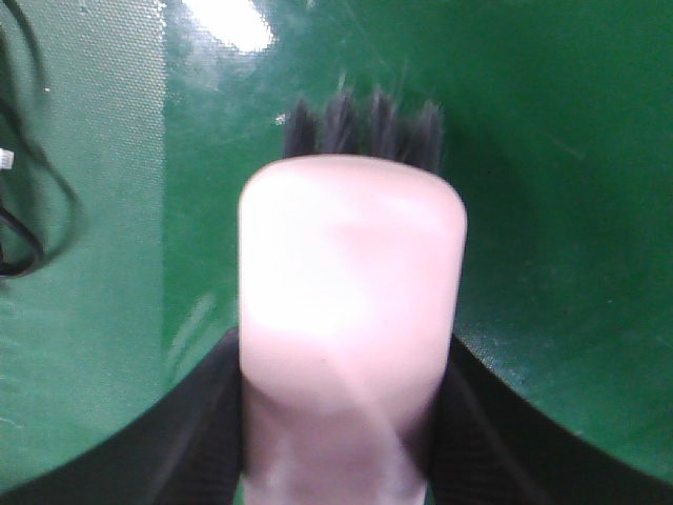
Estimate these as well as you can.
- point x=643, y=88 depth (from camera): 16.2 cm
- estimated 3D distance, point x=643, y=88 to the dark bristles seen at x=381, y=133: 8.2 cm
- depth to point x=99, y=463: 6.9 cm
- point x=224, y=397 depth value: 9.7 cm
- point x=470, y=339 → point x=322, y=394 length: 11.2 cm
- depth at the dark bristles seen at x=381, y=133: 16.1 cm
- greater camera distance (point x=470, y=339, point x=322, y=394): point x=470, y=339
